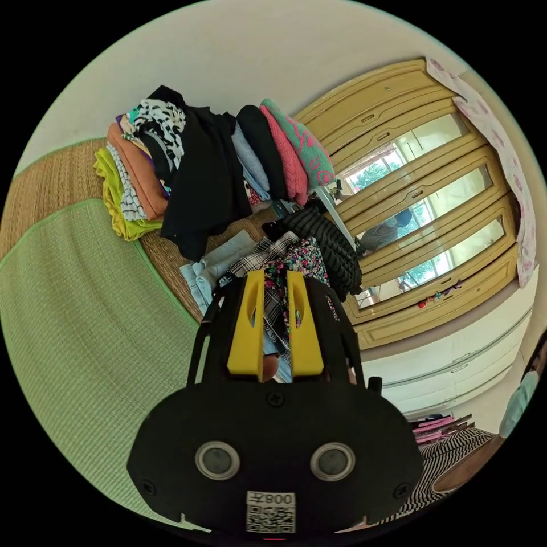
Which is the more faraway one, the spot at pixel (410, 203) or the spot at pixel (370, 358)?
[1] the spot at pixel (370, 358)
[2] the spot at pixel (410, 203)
1
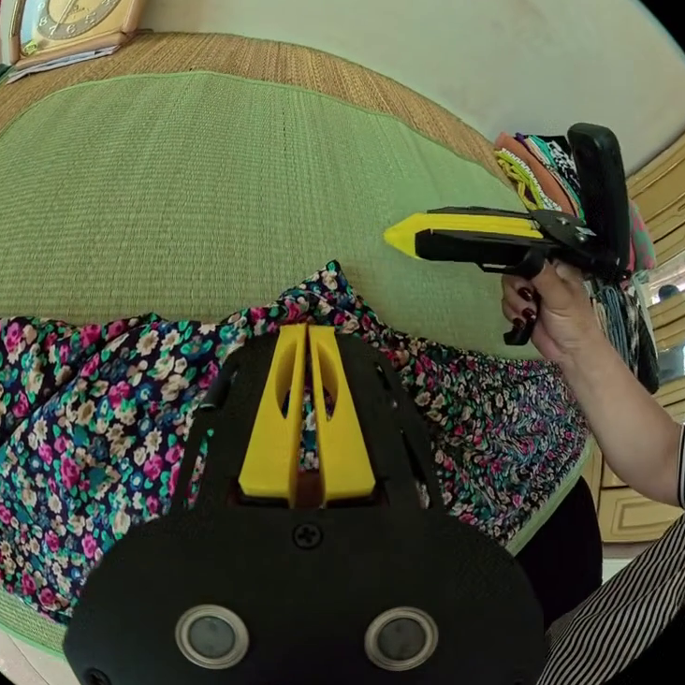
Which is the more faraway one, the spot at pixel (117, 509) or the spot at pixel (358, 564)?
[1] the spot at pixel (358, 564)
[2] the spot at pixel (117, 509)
2
